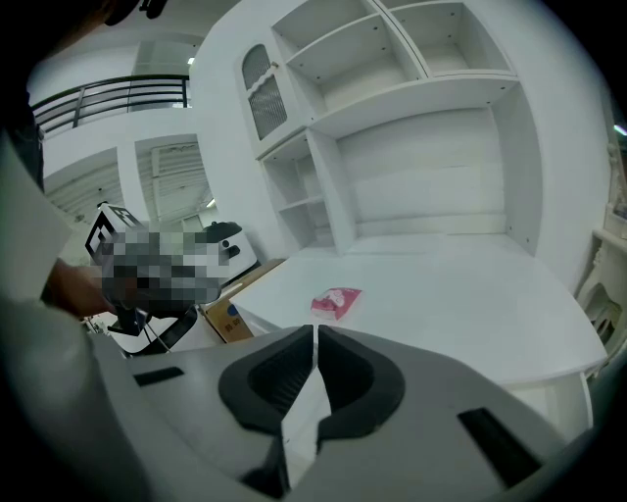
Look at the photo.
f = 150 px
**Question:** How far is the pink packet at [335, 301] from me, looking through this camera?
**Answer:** 311 mm

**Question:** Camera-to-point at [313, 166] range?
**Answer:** 737 mm

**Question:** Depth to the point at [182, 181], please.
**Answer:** 2744 mm

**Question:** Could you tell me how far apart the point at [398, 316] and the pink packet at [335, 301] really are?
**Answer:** 134 mm

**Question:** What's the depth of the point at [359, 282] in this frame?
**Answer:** 402 mm

